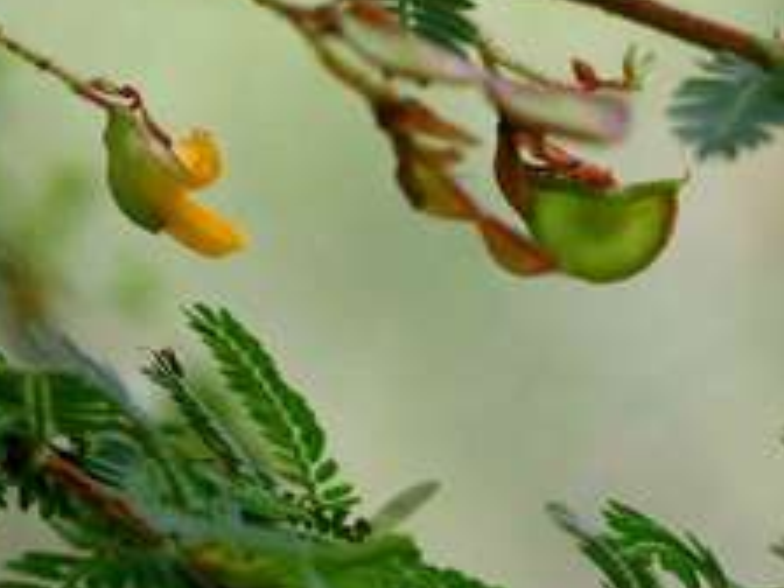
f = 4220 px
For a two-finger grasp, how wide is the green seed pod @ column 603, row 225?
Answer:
0.3 inches
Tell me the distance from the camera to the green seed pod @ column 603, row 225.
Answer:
12.7 inches
